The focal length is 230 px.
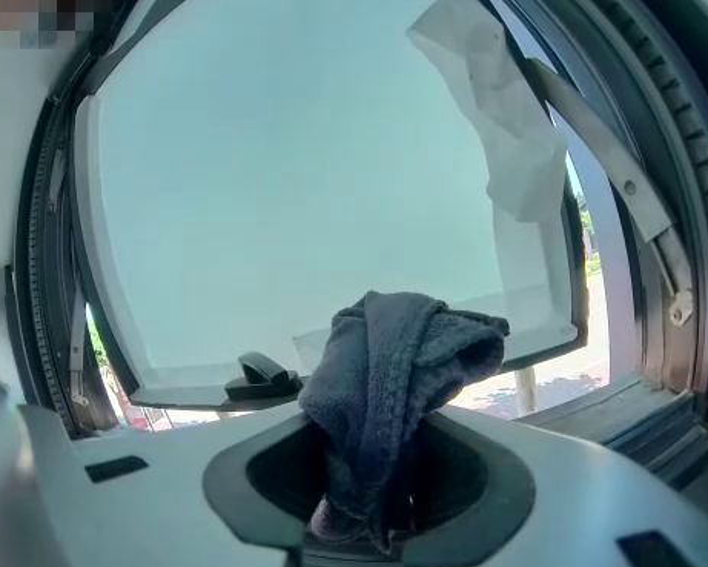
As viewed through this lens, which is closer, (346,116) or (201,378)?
(346,116)

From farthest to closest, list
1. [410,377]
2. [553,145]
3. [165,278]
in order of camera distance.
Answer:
[165,278], [553,145], [410,377]

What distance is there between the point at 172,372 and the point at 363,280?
1.355ft

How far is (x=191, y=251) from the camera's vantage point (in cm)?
31.3

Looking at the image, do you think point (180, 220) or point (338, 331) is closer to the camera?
point (338, 331)

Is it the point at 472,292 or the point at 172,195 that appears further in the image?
the point at 172,195

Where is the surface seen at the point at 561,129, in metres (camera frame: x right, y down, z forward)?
(0.147, -0.114, 0.112)

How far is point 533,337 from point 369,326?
9.04 inches

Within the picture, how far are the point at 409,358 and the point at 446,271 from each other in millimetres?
196

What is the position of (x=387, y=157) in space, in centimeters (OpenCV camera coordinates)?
(3.5, -13.7, 23.3)

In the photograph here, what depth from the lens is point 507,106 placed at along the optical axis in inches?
5.75

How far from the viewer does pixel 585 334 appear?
0.17m

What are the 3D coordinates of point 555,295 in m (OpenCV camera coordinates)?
(0.220, 0.012, 0.200)

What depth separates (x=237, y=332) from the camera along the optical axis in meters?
0.32

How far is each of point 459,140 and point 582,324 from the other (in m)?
0.23

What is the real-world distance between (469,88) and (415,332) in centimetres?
23.6

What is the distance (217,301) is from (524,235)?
402 mm

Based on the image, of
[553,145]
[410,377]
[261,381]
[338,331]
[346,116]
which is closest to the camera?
[410,377]

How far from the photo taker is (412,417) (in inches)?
2.64

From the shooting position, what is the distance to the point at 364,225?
0.826 feet

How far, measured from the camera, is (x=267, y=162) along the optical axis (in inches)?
10.57

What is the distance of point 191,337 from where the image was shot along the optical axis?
34.2 cm

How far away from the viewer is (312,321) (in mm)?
287
